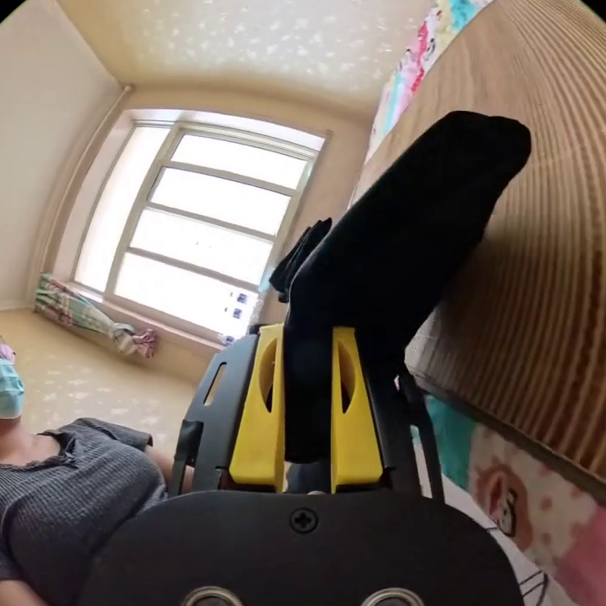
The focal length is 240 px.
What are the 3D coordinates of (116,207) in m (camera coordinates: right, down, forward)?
(-1.909, -1.047, 1.989)

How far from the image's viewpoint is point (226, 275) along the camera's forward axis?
1.984 m

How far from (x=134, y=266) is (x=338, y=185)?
6.427ft

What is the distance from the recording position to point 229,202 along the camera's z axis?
1.988 m

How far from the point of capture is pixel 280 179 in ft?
6.549

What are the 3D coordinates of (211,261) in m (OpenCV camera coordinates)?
(-0.782, -0.372, 1.998)

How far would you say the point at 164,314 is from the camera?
1.965 m

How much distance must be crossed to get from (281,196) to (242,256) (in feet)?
1.997

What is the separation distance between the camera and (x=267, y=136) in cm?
190.2

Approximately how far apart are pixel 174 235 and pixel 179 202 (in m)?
0.314

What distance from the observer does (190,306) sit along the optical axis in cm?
198.8

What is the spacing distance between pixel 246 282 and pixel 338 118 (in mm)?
1601

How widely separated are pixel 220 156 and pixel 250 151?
284 mm

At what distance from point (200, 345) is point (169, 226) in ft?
3.735

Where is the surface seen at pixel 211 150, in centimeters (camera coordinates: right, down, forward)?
(-85.2, -146.1, 197.7)

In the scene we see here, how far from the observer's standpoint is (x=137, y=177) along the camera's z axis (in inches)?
77.92

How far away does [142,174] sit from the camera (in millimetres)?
1977

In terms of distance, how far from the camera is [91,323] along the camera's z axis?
1649 millimetres
